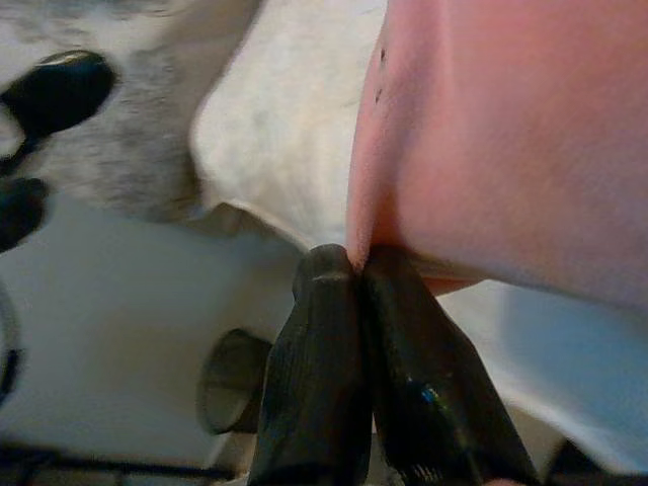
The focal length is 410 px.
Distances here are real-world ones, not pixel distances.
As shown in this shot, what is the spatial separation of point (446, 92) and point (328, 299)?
4.4 cm

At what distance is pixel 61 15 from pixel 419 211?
691mm

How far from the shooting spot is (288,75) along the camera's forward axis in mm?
381

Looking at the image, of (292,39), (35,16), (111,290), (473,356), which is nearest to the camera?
(473,356)

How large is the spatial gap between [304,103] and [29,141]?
0.198 m

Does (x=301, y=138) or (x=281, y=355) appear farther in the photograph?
(x=301, y=138)

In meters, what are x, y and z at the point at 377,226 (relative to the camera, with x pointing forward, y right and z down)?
(0.082, 0.011, -0.003)

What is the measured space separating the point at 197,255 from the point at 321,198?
66.5 cm

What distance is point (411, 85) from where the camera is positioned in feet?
0.250

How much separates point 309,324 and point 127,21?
0.644 metres

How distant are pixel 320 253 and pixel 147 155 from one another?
61.6 centimetres

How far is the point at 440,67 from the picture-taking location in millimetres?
76

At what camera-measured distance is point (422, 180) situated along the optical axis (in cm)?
7.8

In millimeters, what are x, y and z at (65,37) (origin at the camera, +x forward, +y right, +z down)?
(569, -362, -282)

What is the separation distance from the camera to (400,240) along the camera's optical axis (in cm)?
8.2

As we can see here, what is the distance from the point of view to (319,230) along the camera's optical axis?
0.977 ft

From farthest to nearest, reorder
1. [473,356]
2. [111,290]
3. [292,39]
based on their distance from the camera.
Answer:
1. [111,290]
2. [292,39]
3. [473,356]

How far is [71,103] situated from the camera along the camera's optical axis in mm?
182

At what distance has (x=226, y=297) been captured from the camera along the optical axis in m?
0.946

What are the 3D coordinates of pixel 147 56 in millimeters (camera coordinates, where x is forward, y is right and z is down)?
(562, -245, -254)

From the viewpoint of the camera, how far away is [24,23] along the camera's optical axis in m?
0.565

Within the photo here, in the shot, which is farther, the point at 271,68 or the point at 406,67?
the point at 271,68
